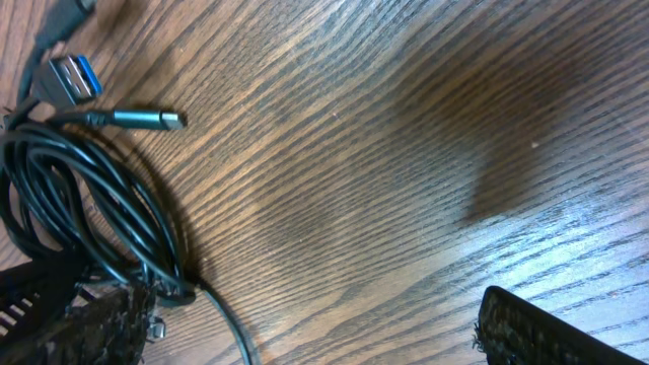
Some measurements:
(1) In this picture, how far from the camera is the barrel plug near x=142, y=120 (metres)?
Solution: Maybe 0.147 metres.
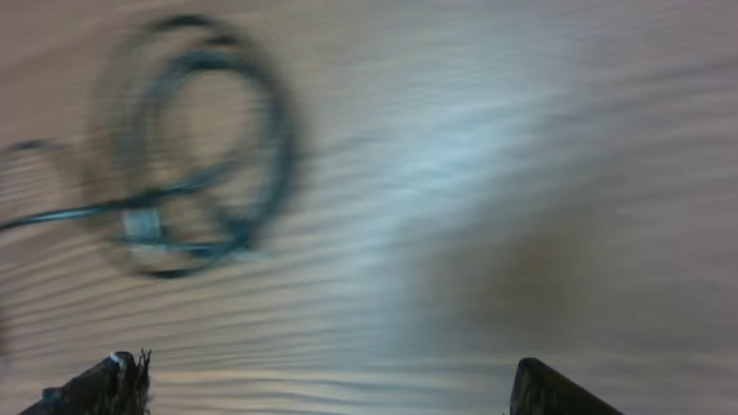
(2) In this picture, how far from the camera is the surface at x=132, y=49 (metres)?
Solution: Maybe 0.272 metres.
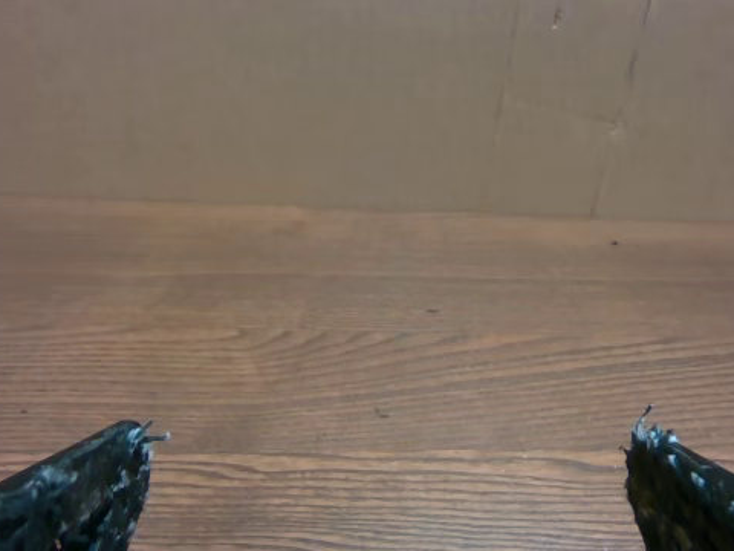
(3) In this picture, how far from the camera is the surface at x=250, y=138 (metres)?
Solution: Maybe 0.585 metres.
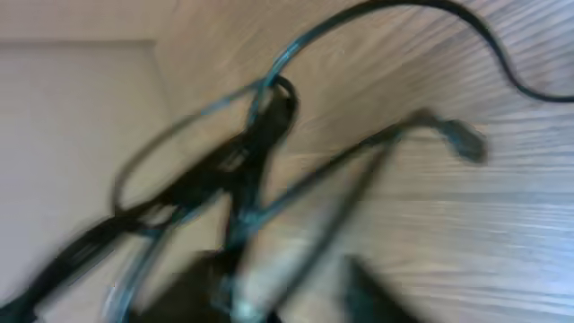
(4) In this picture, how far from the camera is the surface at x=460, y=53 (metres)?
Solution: Maybe 0.264 metres.
